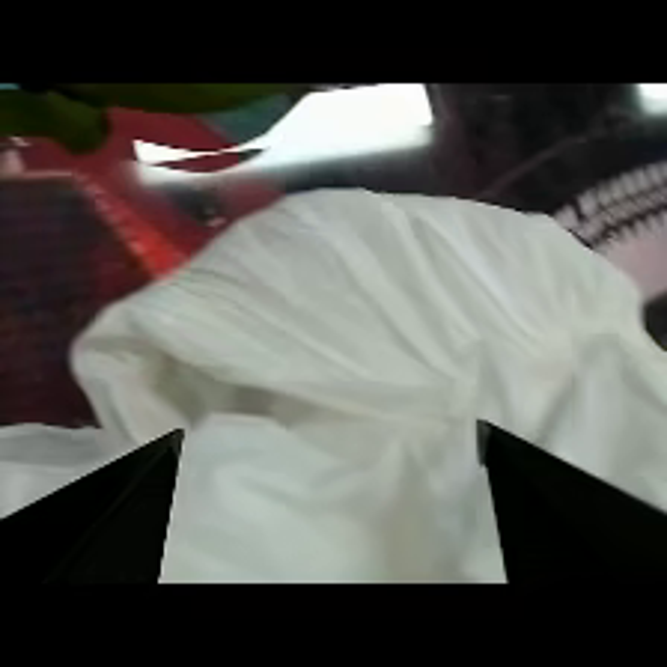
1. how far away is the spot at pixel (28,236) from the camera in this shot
I'd say 42 cm.
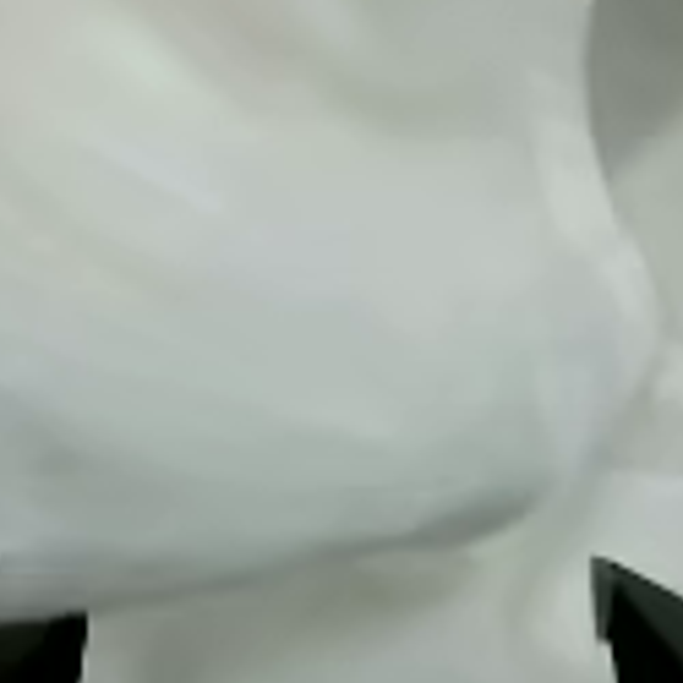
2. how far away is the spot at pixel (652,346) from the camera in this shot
I'd say 27 cm.
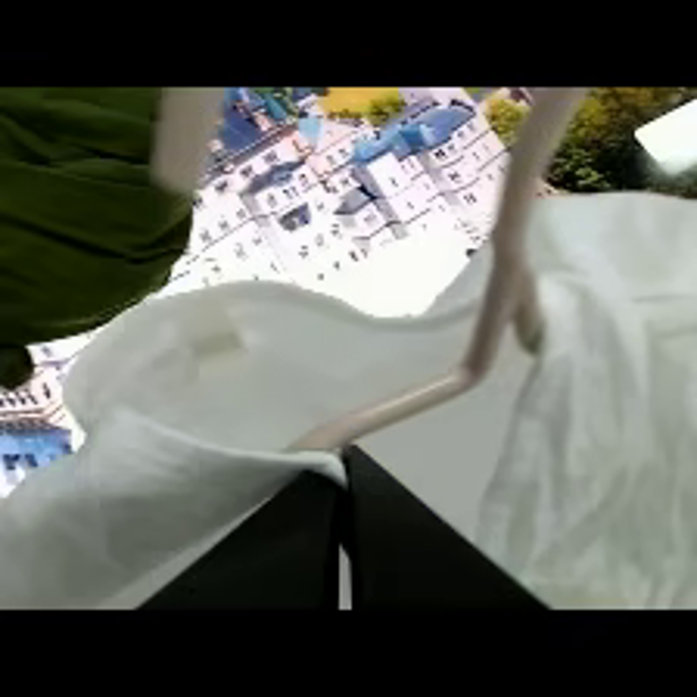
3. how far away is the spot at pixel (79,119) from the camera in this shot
I'd say 61 cm.
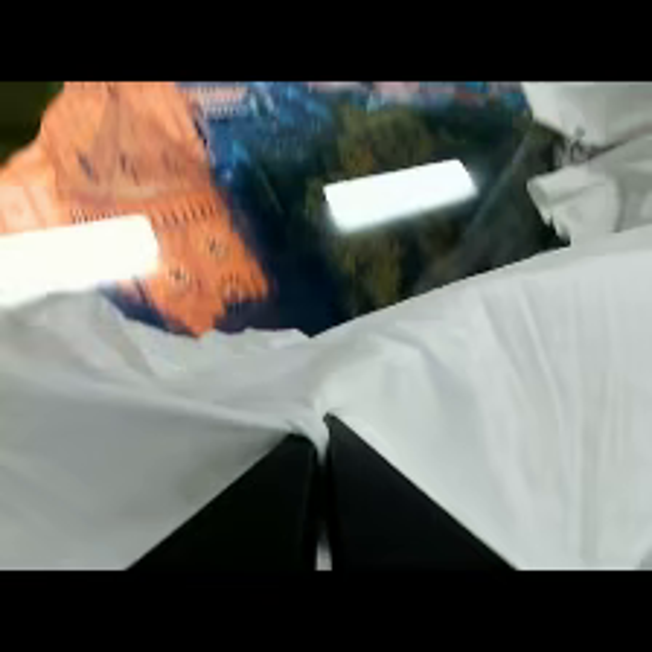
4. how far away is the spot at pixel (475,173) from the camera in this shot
I'd say 92 cm.
